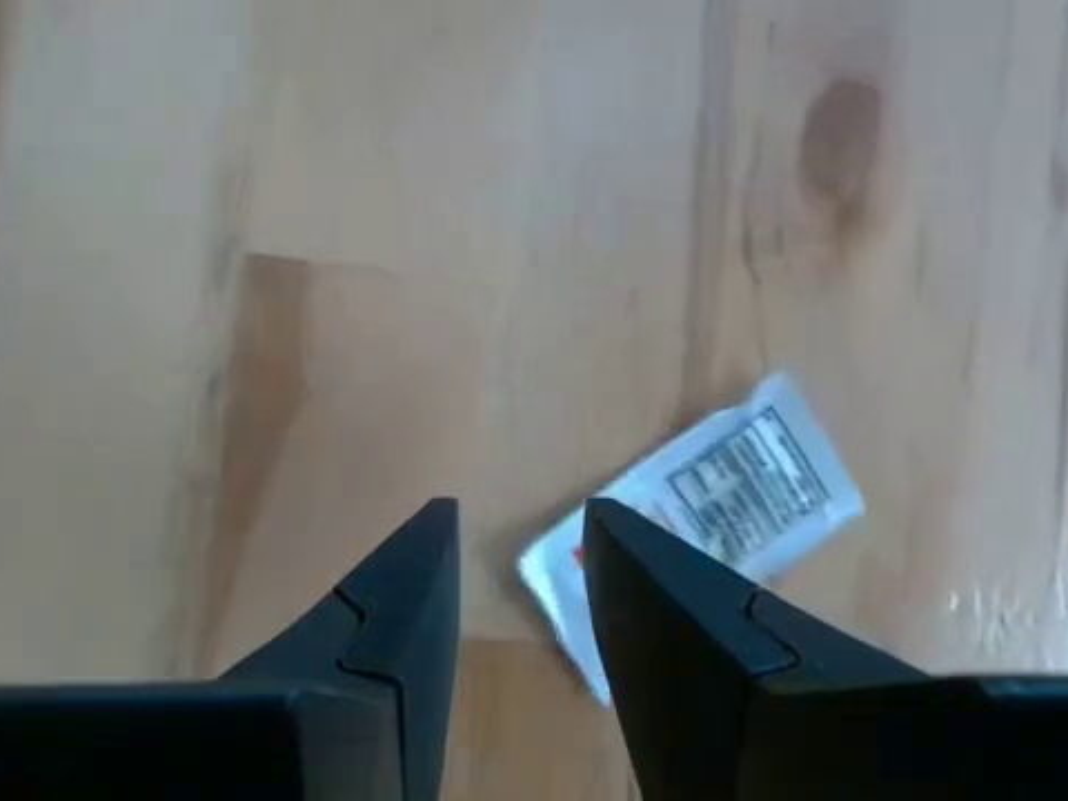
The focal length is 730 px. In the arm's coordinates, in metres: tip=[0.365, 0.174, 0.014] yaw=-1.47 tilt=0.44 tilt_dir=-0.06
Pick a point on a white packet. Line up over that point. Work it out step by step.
White packet: pixel (744, 486)
Spot straight below the gripper: (511, 515)
Error right in the image ≈ 0.045 m
Error up in the image ≈ 0.006 m
Image right, in the arm's axes = (cos(yaw), sin(yaw)) = (cos(-1.47), sin(-1.47)) = (0.101, -0.995)
Image up, in the arm's axes = (-sin(yaw), cos(yaw)) = (0.995, 0.101)
Move = error right × image right + error up × image up = 0.045 × (0.101, -0.995) + 0.006 × (0.995, 0.101) = (0.011, -0.044) m
Goal = tip + move = (0.365, 0.174) + (0.011, -0.044) = (0.376, 0.130) m
Length of the move = √(0.011² + (-0.044)²) = 0.045 m
Already lined up (within 0.02 m)? 0.045 ≥ 0.02, so no
